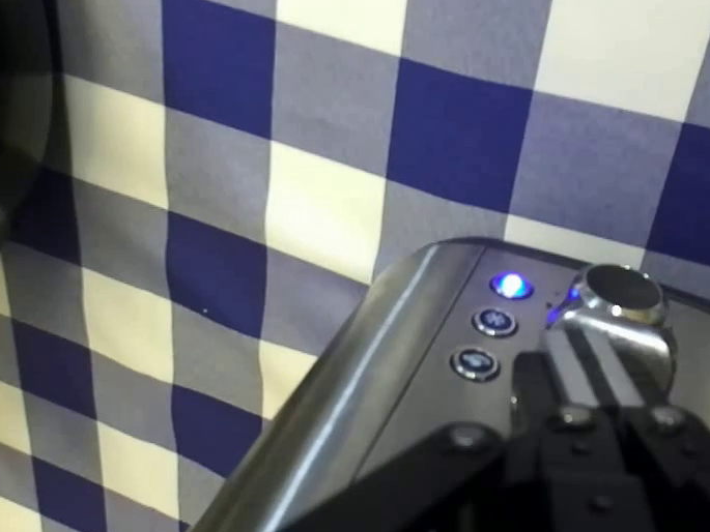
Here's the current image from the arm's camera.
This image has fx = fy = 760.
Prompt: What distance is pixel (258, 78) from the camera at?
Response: 26.8 centimetres or so.

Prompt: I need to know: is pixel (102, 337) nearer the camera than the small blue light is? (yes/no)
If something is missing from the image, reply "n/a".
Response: no

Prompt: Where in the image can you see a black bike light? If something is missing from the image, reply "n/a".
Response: n/a

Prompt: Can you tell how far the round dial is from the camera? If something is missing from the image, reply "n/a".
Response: That's 18.7 centimetres.

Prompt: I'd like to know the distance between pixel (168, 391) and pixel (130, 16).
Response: Estimated: 15.8 centimetres.

